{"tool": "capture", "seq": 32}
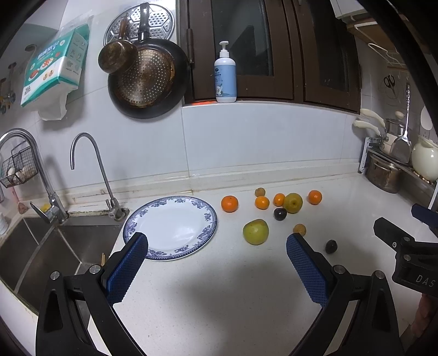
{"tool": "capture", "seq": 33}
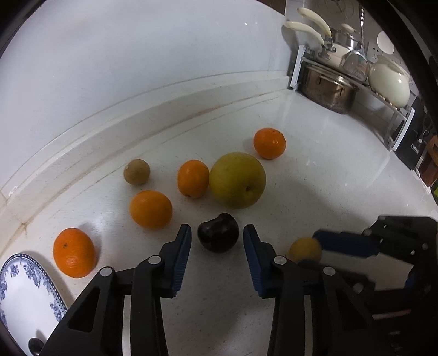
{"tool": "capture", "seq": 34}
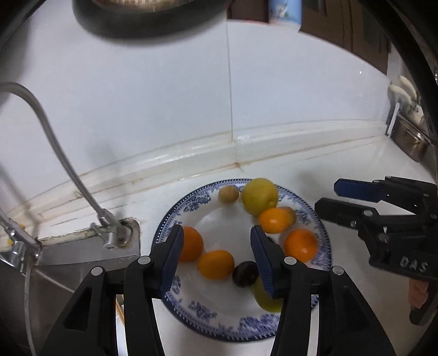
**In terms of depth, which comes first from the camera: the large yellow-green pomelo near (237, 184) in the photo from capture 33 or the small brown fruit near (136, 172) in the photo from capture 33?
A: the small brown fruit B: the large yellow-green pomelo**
B

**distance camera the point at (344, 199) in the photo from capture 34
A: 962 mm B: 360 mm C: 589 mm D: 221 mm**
D

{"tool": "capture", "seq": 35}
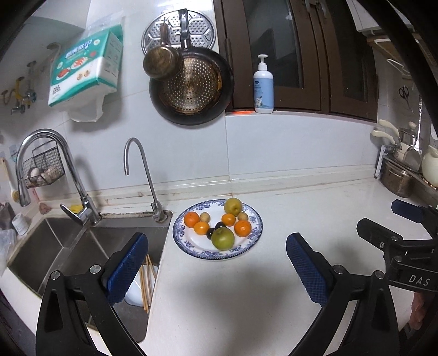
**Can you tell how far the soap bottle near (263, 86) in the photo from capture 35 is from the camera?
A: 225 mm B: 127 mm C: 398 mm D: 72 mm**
C

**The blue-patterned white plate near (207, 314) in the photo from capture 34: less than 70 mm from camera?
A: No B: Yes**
A

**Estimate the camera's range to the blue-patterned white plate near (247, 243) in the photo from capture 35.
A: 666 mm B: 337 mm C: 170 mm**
B

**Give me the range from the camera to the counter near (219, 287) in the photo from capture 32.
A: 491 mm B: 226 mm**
B

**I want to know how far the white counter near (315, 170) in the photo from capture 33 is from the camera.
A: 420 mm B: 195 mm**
B

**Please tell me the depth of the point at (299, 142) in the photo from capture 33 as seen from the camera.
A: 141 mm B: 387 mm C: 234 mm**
C

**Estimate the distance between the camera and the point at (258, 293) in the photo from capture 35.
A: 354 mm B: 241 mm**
B

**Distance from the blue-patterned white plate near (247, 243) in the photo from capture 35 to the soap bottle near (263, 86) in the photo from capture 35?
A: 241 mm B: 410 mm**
B

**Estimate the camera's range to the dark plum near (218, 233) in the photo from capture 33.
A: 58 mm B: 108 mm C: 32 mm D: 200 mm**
B

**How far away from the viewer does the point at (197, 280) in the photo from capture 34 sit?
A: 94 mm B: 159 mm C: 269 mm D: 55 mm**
B

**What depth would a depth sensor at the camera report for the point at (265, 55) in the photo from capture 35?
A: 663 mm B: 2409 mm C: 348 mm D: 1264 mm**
C

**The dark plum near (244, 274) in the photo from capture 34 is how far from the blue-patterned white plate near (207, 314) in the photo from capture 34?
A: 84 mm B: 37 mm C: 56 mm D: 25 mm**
C

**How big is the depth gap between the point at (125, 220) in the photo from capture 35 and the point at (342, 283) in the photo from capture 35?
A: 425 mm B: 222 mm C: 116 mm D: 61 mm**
A

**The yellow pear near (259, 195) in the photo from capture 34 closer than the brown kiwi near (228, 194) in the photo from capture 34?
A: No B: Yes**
B

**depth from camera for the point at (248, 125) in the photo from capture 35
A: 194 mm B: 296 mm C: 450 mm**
C

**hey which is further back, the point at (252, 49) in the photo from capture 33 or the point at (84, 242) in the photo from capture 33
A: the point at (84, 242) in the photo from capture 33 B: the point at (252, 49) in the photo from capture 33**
B

